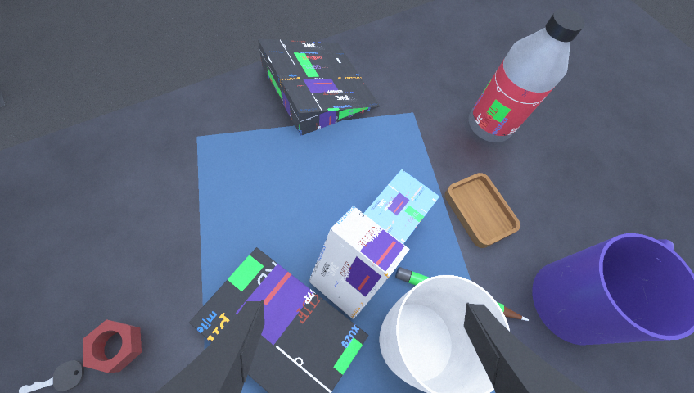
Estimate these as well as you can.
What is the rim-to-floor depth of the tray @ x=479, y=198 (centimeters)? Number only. 0.9
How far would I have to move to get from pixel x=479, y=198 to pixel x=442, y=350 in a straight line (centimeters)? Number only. 17.8
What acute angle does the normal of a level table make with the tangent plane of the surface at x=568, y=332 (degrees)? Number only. 0
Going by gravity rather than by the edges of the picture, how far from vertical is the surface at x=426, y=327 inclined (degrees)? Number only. 90
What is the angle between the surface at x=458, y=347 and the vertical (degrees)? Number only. 6
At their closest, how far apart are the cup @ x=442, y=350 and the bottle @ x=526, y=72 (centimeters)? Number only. 22.8
